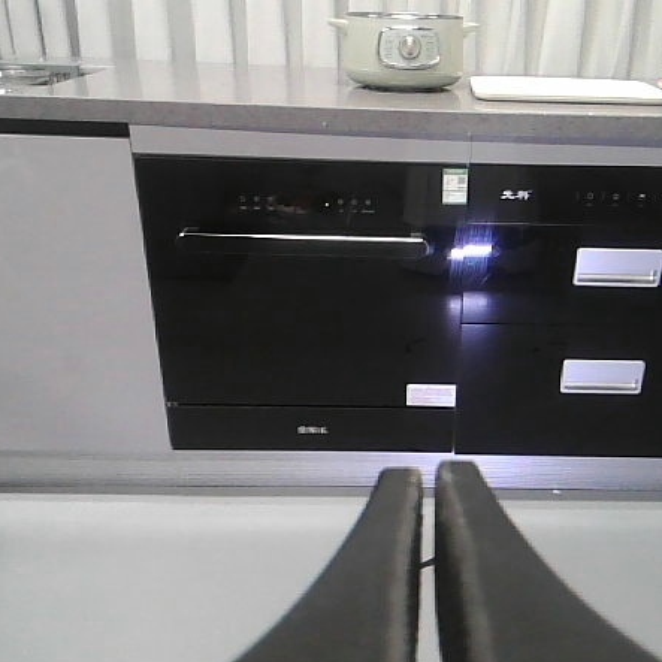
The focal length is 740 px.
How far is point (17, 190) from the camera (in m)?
1.300
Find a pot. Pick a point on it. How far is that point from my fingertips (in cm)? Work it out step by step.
Where the fingertips would meet: pixel (424, 511), depth ≈ 12.0 cm
Pot: pixel (395, 51), depth ≈ 139.4 cm
Forward = object depth − fingertip depth = 139.4 − 12.0 = 127.4 cm
Right of the fingertips ≈ -5.2 cm
Down from the fingertips ≈ -54.9 cm
Total distance = √(forward² + right² + down²) = √(127.4² + (-5.2)² + (-54.9)²) = 138.8 cm
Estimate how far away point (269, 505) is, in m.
1.560
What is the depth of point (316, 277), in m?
1.387
